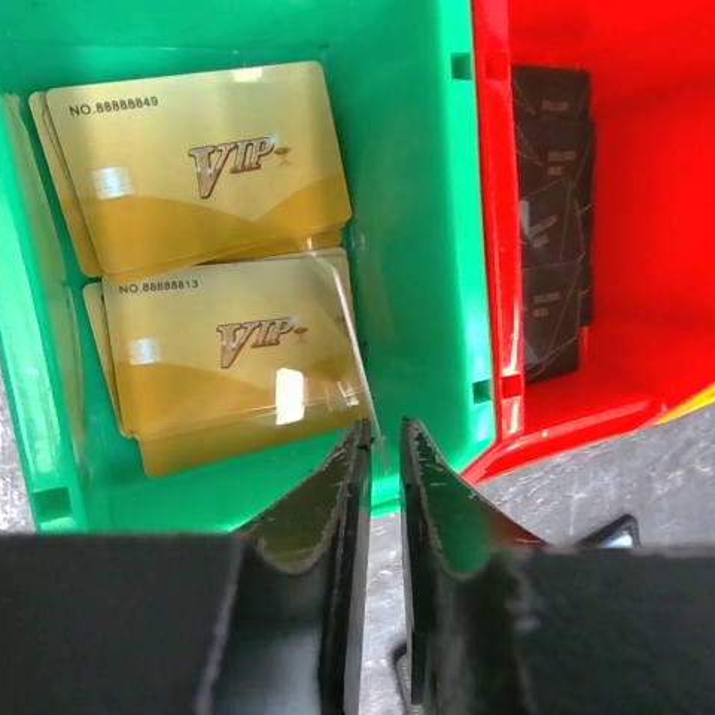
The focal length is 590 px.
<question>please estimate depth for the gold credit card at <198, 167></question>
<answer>18.5 centimetres</answer>
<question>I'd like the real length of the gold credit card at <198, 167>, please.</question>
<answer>8.5 centimetres</answer>
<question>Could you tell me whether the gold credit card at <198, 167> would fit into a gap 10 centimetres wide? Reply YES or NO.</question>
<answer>YES</answer>
